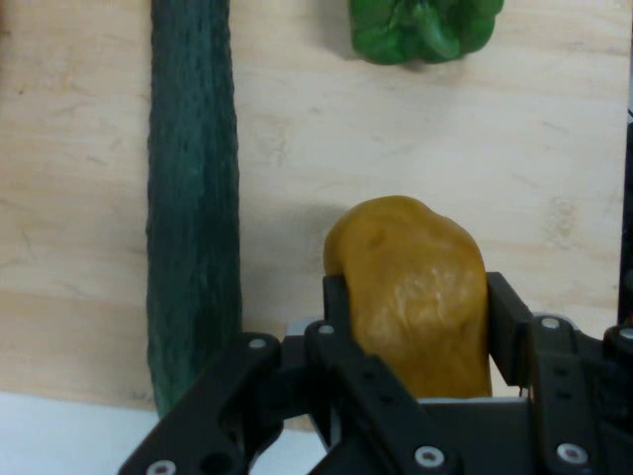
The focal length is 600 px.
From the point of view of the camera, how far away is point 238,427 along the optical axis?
123 millimetres

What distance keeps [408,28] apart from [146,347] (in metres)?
0.186

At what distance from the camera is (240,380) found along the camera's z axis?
0.126m

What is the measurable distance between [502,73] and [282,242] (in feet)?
0.439

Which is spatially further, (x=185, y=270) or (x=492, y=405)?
(x=185, y=270)

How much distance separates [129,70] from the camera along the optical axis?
0.293 metres

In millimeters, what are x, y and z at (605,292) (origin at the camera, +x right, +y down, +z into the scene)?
(130, 25, 273)

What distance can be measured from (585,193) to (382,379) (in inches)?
8.05

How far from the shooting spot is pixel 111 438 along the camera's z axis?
277mm

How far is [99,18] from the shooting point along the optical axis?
0.976 ft

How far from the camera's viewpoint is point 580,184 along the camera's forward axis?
0.281 meters

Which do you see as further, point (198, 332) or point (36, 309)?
point (36, 309)

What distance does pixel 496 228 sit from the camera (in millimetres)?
278

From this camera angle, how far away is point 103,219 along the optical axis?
0.281m

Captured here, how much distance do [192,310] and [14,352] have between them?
0.316ft

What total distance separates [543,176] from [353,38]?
11.1cm

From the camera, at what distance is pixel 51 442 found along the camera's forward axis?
0.910ft

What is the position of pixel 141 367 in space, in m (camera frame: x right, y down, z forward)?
(-0.079, 0.059, 0.270)

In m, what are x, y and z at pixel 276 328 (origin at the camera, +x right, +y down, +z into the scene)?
(-0.018, 0.041, 0.271)

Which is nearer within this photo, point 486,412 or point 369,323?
point 486,412

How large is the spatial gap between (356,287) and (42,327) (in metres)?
0.171

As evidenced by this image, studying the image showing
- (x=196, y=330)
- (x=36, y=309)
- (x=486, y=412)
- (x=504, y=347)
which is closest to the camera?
(x=486, y=412)

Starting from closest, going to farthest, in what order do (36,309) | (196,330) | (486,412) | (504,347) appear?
1. (486,412)
2. (504,347)
3. (196,330)
4. (36,309)
